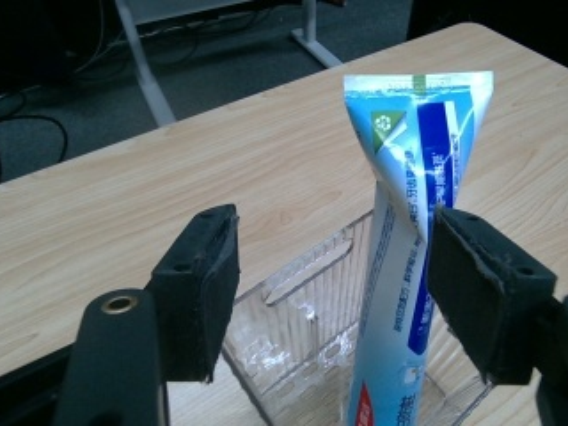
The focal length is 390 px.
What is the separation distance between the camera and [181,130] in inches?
16.23

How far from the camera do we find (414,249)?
0.150 m

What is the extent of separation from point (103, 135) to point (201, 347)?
4.900 ft

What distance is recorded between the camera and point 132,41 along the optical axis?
1.409m

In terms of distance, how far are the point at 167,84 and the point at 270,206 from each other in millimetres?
1420

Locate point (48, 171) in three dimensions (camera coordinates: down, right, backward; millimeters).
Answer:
(-40, -228, -380)

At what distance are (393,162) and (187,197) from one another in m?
0.245

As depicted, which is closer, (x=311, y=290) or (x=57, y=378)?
(x=57, y=378)

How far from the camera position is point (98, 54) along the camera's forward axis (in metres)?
1.645

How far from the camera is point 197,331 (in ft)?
0.235

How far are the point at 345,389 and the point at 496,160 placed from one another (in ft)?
0.870

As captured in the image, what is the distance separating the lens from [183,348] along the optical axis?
7.2cm

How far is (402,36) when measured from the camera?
5.924 feet

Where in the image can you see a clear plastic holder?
(302,307)

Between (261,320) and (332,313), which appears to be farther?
(332,313)

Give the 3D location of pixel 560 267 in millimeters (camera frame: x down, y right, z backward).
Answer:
(42, 215, -291)

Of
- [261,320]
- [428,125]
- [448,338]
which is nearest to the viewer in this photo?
[428,125]

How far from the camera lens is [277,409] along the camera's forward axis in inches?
9.27
